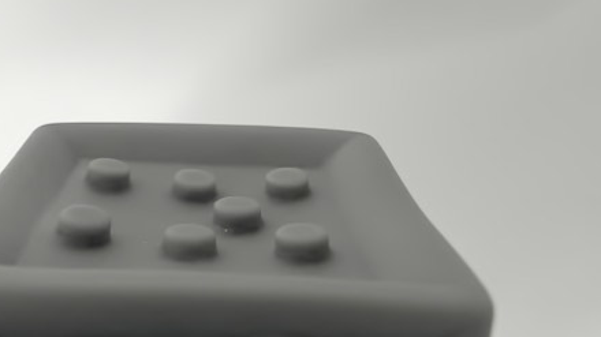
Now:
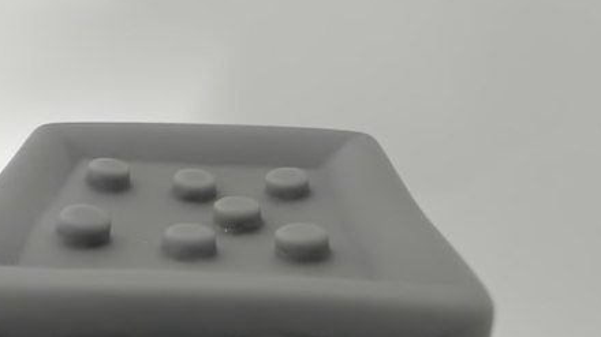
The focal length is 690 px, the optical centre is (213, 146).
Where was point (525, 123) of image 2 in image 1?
[428, 69]
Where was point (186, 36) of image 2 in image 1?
[192, 8]
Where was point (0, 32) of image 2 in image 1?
[64, 5]
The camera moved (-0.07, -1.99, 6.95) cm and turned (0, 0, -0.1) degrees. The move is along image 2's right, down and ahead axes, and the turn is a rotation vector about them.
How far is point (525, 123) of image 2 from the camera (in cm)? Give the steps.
Same point in image 1: (428, 69)
Lens distortion: small
Without the rotation = (428, 69) rotated by (0, 0, 0.1) degrees = (428, 69)
Shift in x = 428 - 525 = -97 px
Pixels from centre = 428 - 213 = 215 px
Depth = (focal length · move right - pixels from centre · move ahead) / shift = (690 · (-0.07) - 215 · 6.95) / (-97) = (-48.3 - 1494.25) / (-97) = -1542.55 / (-97) = 15.9 cm
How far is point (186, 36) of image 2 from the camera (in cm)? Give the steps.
Same point in image 1: (192, 8)
Lens distortion: small
Without the rotation = (192, 8) rotated by (0, 0, 0.1) degrees = (192, 8)
Shift in y = 8 - 36 = -28 px
Pixels from centre = 8 - 146 = -138 px
Depth = (focal length · move down - pixels from centre · move ahead) / shift = (690 · (-1.99) - (-138) · 6.95) / (-28) = (-1373.1 - (-959.1)) / (-28) = -414 / (-28) = 14.8 cm
